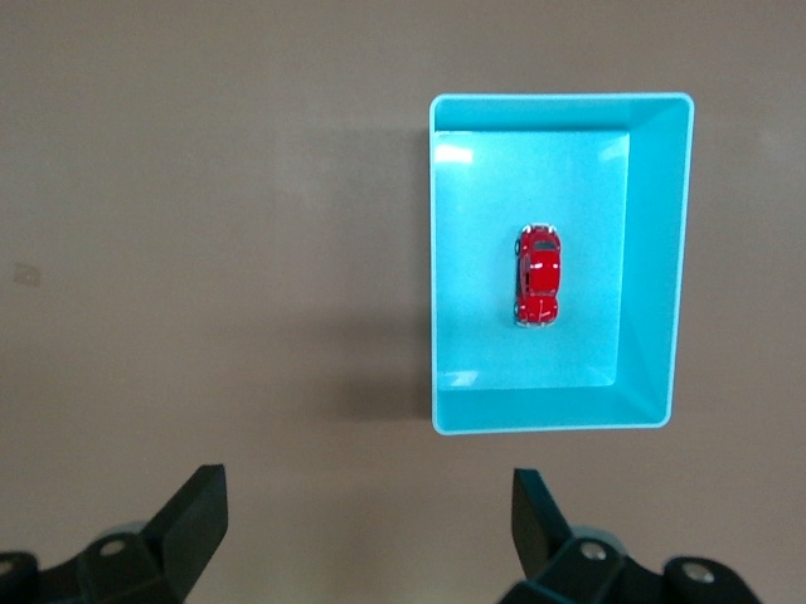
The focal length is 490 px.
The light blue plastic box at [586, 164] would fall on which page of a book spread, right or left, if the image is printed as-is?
right
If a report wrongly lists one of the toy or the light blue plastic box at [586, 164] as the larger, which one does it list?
the toy
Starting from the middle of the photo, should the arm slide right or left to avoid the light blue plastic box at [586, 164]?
left
